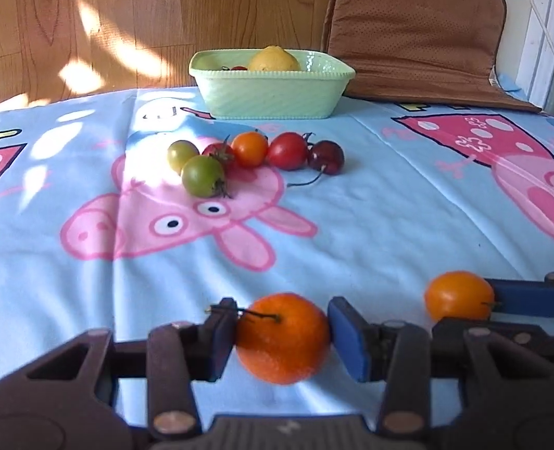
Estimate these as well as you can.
Would you say point (465,356) or point (248,344) is farther from the camera?
=> point (248,344)
Distance to point (105,77) exceeds distance to point (367,343) by how much, in inches?
=> 15.0
How far is point (422,132) from me, looking through this camera, in inches?
=> 15.1
In terms of distance to the camera, which is greater: point (242,165) or point (153,218)?
=> point (242,165)
how far between point (153,218) and point (367,343)
Measure in inches.
=> 6.7
Between point (422,132) and point (248,344), what's the distance, in inches?
=> 13.0
